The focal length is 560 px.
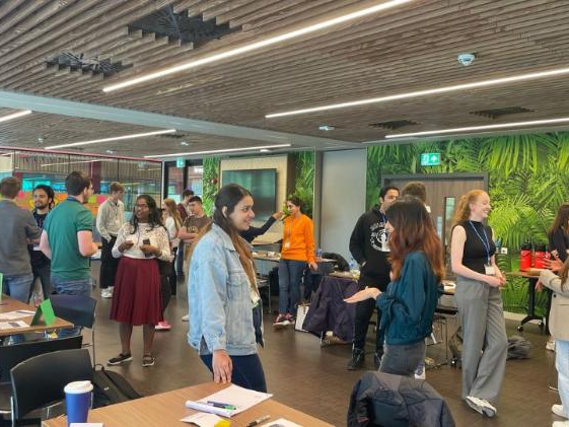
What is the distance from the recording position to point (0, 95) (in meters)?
6.35

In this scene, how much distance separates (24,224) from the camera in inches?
188

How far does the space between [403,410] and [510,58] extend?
11.7 ft

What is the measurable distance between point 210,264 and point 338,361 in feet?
11.5

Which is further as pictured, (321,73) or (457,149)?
(457,149)

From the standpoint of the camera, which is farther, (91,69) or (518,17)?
(91,69)

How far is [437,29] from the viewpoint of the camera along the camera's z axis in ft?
12.6

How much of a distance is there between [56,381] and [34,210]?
4.32m

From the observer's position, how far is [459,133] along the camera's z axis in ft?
28.3

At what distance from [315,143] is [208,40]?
6.17 m

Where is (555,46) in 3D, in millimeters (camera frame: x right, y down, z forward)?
(1992, -1231, 4104)

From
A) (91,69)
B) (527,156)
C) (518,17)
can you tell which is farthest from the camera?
(527,156)

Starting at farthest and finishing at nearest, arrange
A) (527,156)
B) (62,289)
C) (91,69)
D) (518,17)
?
(527,156) → (91,69) → (62,289) → (518,17)

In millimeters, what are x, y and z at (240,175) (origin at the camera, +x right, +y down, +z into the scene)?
(-1061, -912, 13579)

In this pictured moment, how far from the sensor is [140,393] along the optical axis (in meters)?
4.42

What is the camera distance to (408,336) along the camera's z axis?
2.81 m

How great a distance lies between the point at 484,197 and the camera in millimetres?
3938

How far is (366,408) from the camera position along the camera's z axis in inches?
73.1

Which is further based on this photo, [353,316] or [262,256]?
[262,256]

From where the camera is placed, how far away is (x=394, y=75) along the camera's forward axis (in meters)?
5.16

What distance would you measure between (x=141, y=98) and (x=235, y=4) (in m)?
3.35

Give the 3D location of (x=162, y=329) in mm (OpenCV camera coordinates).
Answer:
(-1456, 1384, 6681)

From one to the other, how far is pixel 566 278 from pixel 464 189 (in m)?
5.77
